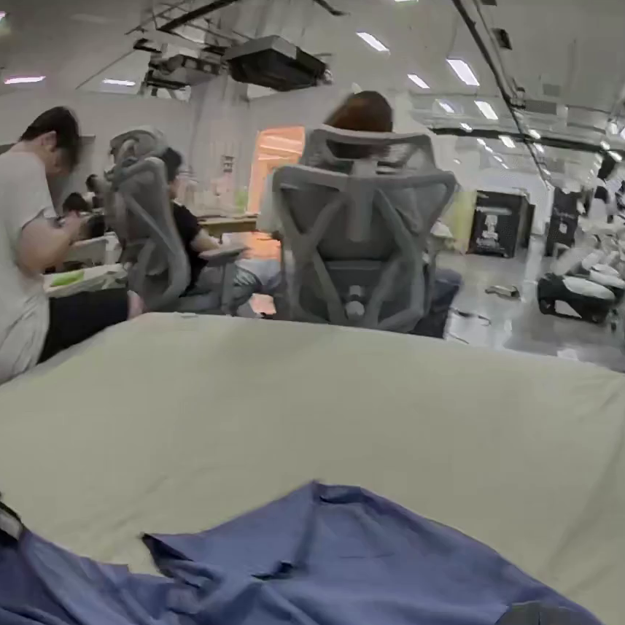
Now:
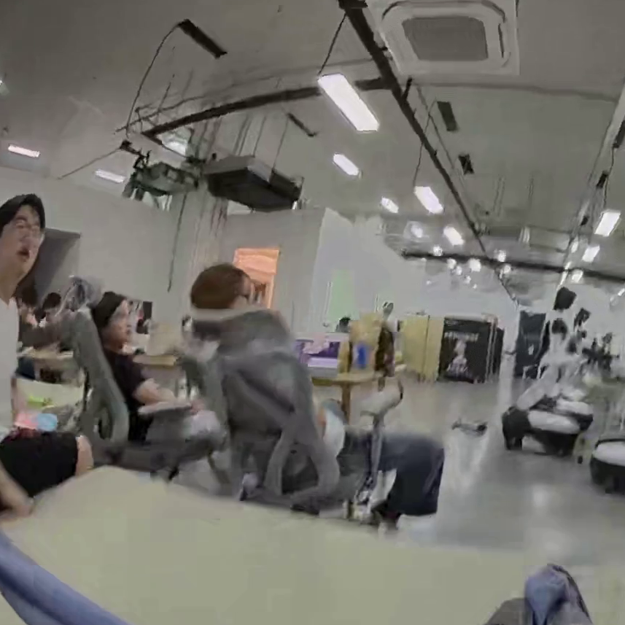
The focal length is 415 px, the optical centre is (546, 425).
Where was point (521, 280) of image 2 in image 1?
[556, 158]
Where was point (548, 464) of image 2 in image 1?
[581, 327]
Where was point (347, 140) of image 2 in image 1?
[375, 17]
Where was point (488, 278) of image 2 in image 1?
[520, 157]
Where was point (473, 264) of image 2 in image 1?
[506, 141]
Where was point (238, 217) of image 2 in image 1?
[260, 100]
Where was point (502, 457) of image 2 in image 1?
[535, 319]
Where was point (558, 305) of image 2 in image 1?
[601, 174]
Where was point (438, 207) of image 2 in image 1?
[473, 80]
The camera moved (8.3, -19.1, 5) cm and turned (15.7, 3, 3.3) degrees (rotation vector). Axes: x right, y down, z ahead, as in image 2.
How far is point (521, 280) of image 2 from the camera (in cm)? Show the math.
In image 1: (556, 158)
Lens distortion: too large to triangulate
Depth by eye ≈ 748.5 cm
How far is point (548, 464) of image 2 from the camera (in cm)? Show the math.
In image 1: (581, 327)
Lens distortion: small
Without the rotation = (581, 327) rotated by (-15.7, -3, -3.3) degrees = (556, 441)
Parallax in y = 441 - 464 = -23 px
Pixels from centre = 441 - 425 = 16 px
Depth = (focal length * move down - pixels from centre * move ahead) / parallax = (415 * (-19.1) - 16 * 5) / (-23) = (-7926.5 - 80) / (-23) = -8006.5 / (-23) = 348.1 cm
